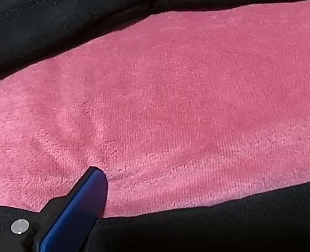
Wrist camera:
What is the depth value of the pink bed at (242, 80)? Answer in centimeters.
about 12.4 cm
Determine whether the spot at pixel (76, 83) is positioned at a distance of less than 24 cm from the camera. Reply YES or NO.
YES
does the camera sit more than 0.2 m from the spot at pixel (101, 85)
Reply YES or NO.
NO
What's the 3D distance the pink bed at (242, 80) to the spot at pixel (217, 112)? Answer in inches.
about 0.9 in
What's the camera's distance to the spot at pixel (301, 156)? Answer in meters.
about 0.097 m
